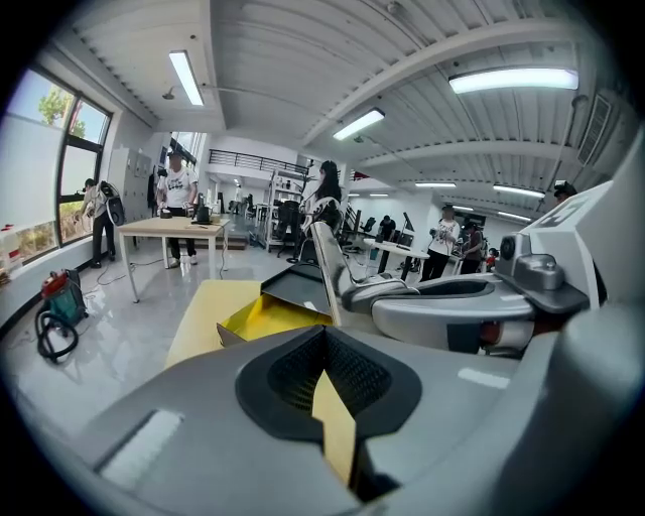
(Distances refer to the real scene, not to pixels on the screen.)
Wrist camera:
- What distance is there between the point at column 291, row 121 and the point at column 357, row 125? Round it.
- Somewhere around 4.4 meters.
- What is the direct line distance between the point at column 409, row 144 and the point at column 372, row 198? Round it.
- 7.5 meters
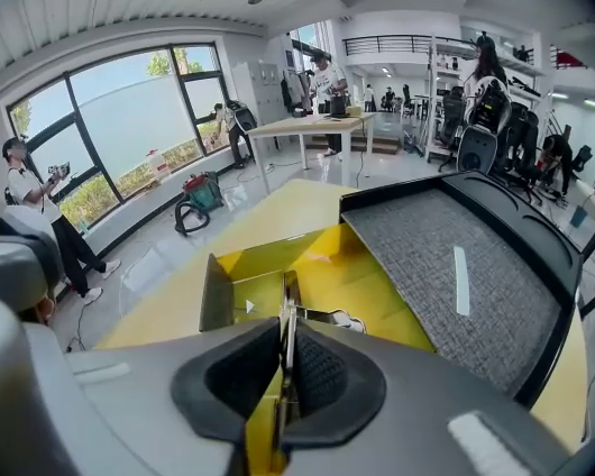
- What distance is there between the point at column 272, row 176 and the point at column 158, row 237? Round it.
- Somewhere around 5.0 meters.
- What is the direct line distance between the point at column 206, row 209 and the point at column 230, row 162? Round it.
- 4.4 meters
